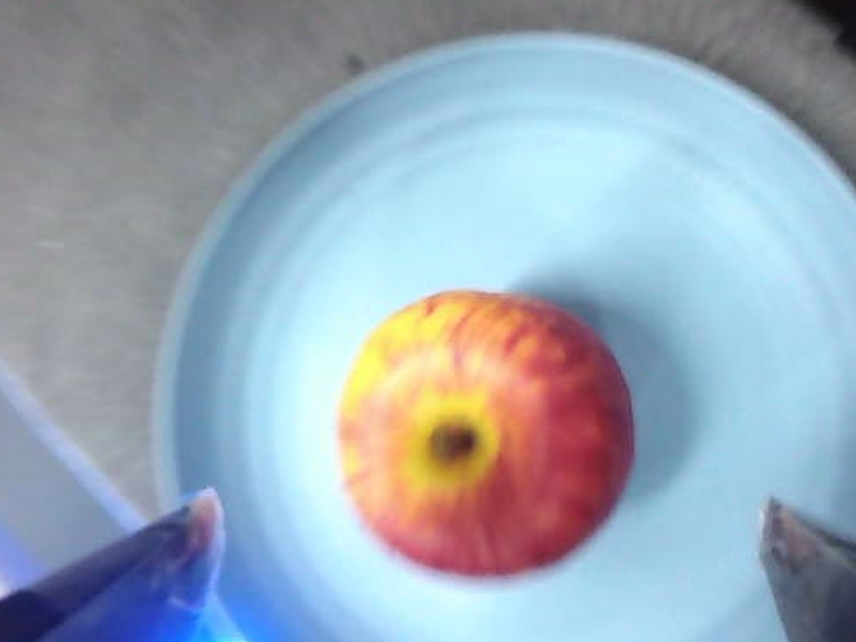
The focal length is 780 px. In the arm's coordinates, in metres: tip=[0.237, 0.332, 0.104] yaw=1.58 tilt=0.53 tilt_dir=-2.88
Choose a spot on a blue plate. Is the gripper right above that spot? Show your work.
Blue plate: pixel (761, 267)
Spot straight below the gripper: (512, 512)
Error right in the picture: about 0.061 m
Error up in the picture: about 0.063 m
Picture right, in the arm's axes = (cos(yaw), sin(yaw)) = (cos(1.58), sin(1.58)) = (-0.009, 1.000)
Picture up, in the arm's axes = (-sin(yaw), cos(yaw)) = (-1.000, -0.009)
Move = error right * picture right + error up * picture up = 0.061 * (-0.009, 1.000) + 0.063 * (-1.000, -0.009) = (-0.064, 0.060) m
New position = tip + move = (0.237, 0.332) + (-0.064, 0.060) = (0.173, 0.392) m
Distance to move = sqrt((-0.064)^2 + 0.060^2) = 0.088 m
Lined up (within 0.02 m)? 0.088 >= 0.02, so no
